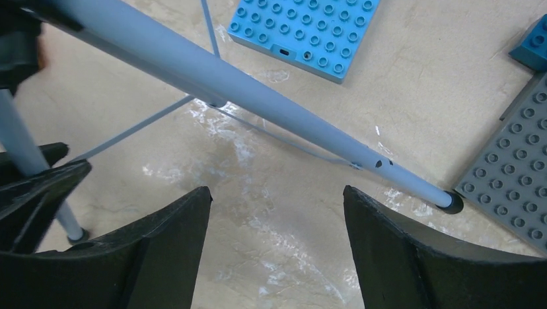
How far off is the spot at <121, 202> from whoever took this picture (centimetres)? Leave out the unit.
32.8
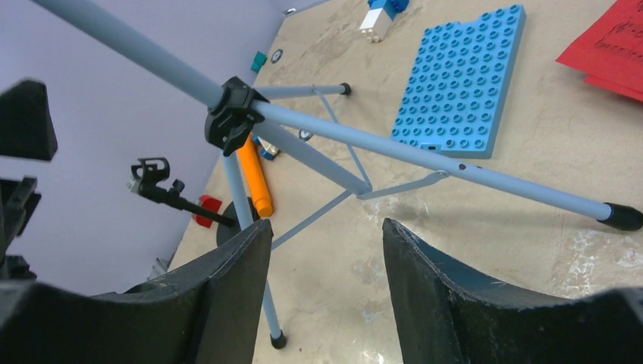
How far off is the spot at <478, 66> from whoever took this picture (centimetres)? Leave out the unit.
38.4
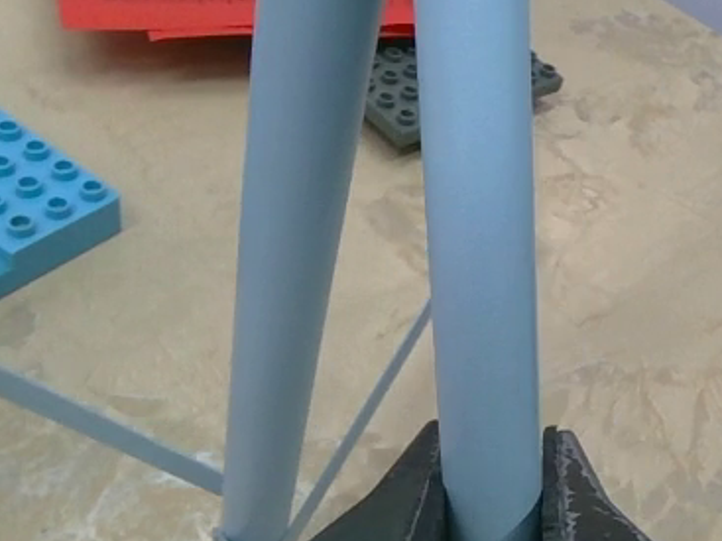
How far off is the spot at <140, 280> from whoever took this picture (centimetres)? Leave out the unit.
37.2
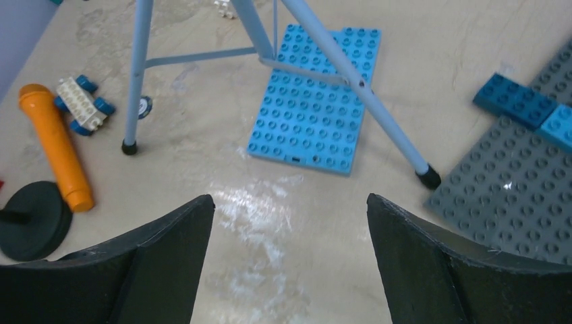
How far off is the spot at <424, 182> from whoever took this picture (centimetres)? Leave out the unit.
30.5
